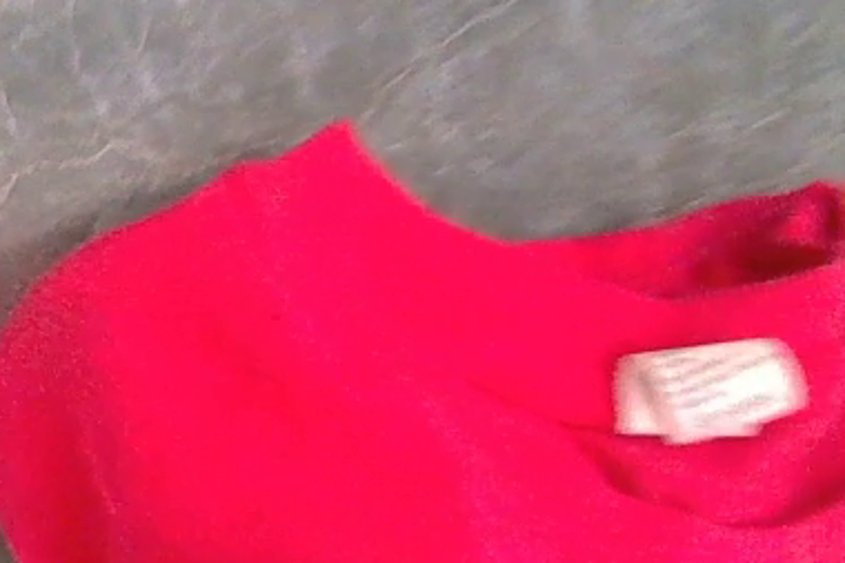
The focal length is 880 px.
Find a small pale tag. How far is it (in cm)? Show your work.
Location: (714, 390)
Edge pixels: (704, 346), (714, 437)
Apparent size = √((714 − 704)² + (437 − 346)²) = 92 px
True size ≈ 1.8 cm
Distance = focal length × true size / apparent size = 880 × 1.8 / 92 = 17.2 cm
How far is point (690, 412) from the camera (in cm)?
17.0
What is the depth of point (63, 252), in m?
0.144
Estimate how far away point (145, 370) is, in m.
0.134
